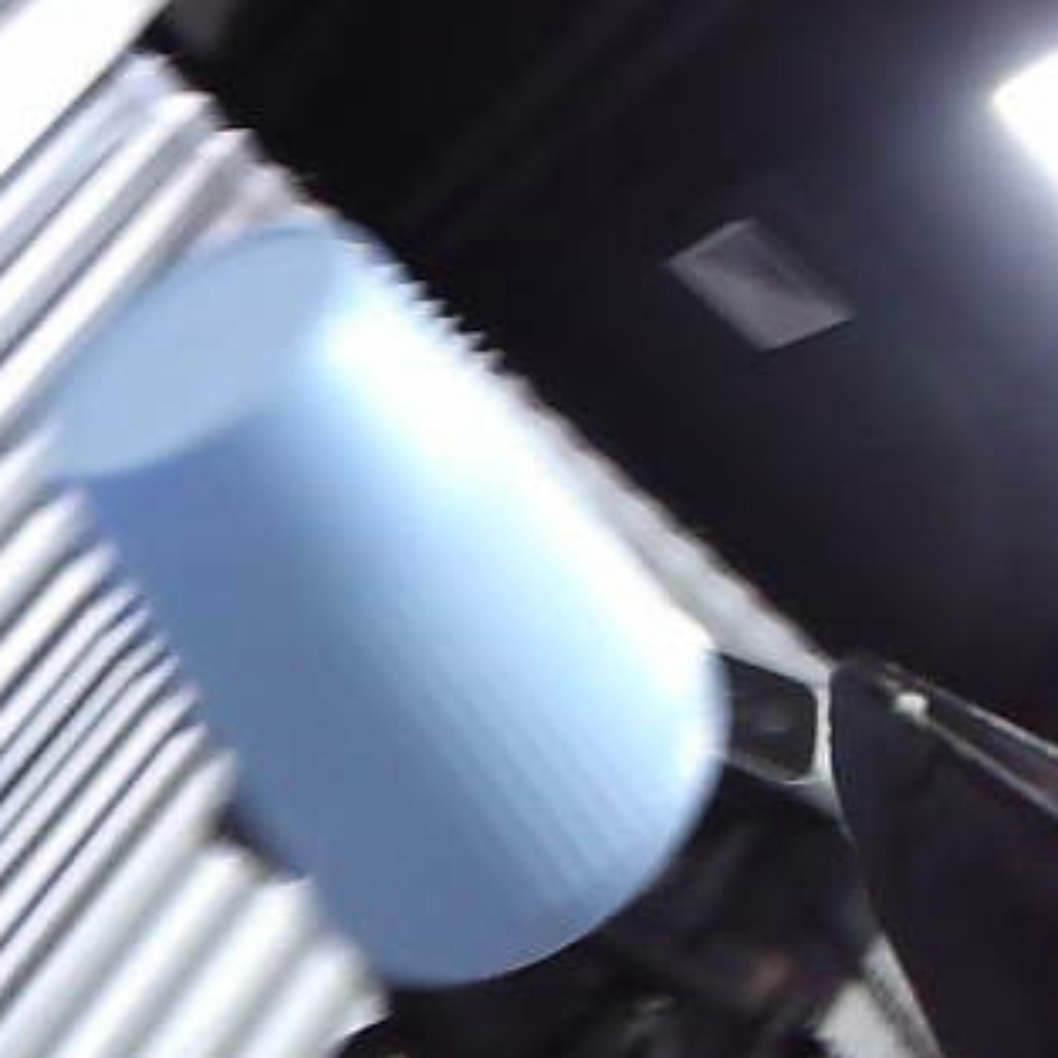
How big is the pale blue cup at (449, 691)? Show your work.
Actual size ≈ 13.0 cm
Opposite edges: (140, 294), (618, 908)
Apparent size = √((618 − 140)² + (908 − 294)²) = 778 px
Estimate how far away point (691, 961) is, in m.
0.286
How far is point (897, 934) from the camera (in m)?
0.121
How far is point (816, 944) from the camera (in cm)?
28.8
